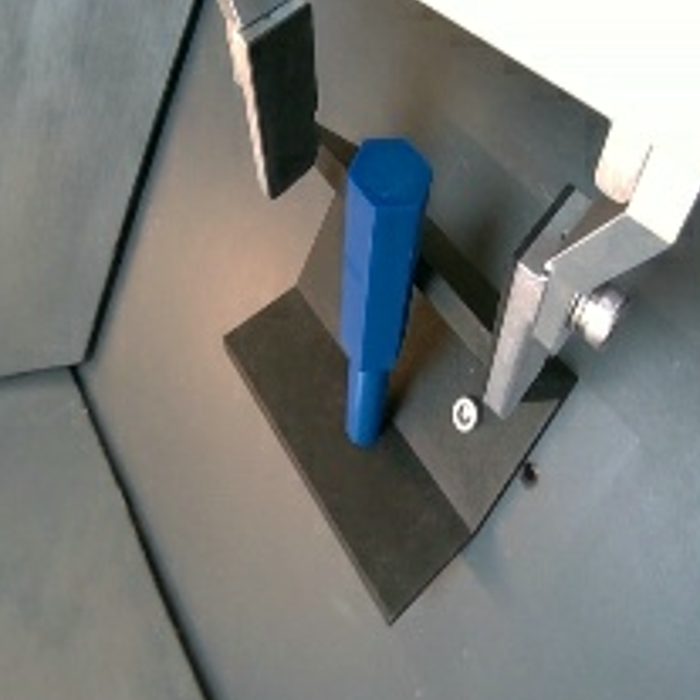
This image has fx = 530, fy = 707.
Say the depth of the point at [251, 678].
279mm.
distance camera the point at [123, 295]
363mm.
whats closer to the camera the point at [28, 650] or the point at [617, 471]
The point at [617, 471].
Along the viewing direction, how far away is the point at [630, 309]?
171mm.
